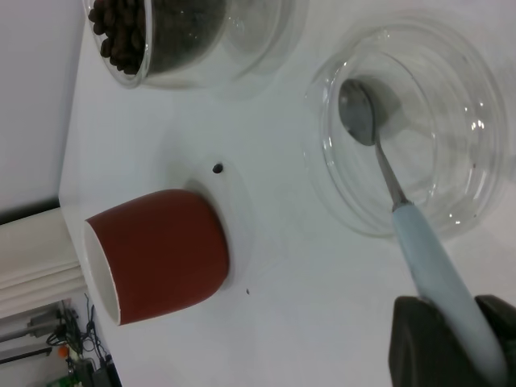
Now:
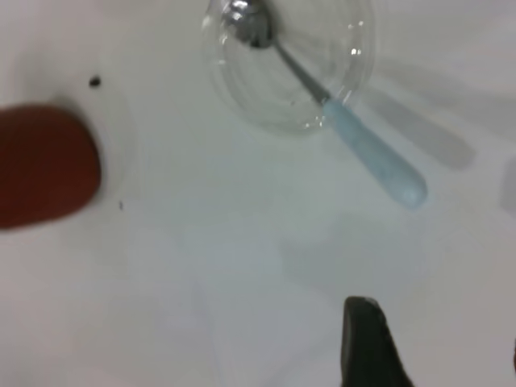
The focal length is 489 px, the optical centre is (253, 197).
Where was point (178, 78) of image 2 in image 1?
[287, 170]
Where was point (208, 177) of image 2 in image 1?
[324, 279]
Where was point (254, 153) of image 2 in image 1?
[369, 260]
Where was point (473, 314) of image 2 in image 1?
out of view
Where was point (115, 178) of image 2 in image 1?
[241, 264]
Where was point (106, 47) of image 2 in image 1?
[224, 136]
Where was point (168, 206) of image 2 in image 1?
[289, 303]
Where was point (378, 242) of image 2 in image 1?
out of view
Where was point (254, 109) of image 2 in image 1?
[365, 210]
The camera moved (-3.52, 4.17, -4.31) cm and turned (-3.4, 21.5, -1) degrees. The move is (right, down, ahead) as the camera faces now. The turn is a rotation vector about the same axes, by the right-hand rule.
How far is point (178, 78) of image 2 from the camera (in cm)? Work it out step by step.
Match in image 1: (287, 170)
Lens distortion: small
Corrected for the turn = (287, 170) rotated by (3.4, -21.5, 1) degrees = (99, 137)
Parallax in x = 99 − 178 = -79 px
Pixels from centre = 99 − 253 = -154 px
Depth = (focal length × move right − pixels from centre × move ahead) / parallax = (489 × (-3.52) − (-154) × (-4.31)) / (-79) = (-1721.28 − 663.74) / (-79) = -2385.02 / (-79) = 30.2 cm
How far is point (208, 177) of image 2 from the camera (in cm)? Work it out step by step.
Match in image 1: (324, 279)
Lens distortion: small
Corrected for the turn = (324, 279) rotated by (3.4, -21.5, 1) degrees = (137, 250)
Parallax in y = 250 − 177 = 73 px
Pixels from centre = 250 − 197 = 53 px
Depth = (focal length × move down − pixels from centre × move ahead) / parallax = (489 × 4.17 − 53 × (-4.31)) / 73 = (2039.13 − (-228.43)) / 73 = 2267.56 / 73 = 31.1 cm
